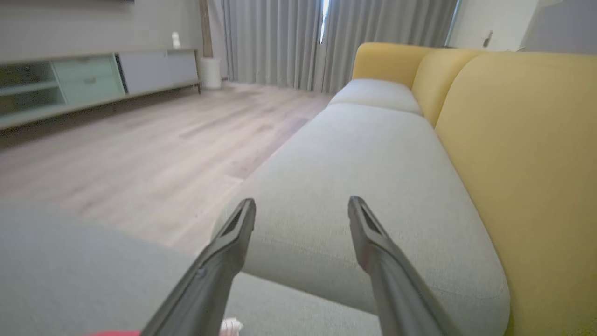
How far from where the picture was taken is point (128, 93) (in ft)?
6.283

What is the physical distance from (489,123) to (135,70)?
2460mm

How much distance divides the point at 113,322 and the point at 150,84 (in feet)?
8.015

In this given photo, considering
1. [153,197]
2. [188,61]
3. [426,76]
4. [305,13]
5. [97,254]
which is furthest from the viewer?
[305,13]

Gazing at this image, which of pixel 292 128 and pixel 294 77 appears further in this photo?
pixel 294 77

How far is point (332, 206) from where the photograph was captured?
46.6 centimetres

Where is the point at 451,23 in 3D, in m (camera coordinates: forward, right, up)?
(2.491, 1.717, 1.833)

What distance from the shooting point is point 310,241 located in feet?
1.359

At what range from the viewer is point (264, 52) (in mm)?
3312

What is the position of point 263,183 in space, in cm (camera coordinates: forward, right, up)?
(54.0, -8.3, 0.8)

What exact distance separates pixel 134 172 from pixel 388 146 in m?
1.238

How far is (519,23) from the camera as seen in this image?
1.114 meters

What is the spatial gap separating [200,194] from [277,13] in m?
3.050

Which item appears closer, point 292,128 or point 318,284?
point 318,284

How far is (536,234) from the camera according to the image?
0.374 m

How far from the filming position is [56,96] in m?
1.511

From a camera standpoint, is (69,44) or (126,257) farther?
(69,44)

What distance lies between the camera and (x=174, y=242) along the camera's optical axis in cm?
82.1

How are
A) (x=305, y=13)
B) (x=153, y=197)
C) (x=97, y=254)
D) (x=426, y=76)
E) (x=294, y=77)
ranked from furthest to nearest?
(x=294, y=77) > (x=305, y=13) > (x=426, y=76) > (x=153, y=197) > (x=97, y=254)

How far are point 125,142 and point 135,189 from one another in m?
0.640

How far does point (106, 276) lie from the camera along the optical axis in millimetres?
286

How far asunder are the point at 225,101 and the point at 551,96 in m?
2.587

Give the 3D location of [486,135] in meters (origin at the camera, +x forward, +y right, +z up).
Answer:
(0.633, 0.530, 0.145)
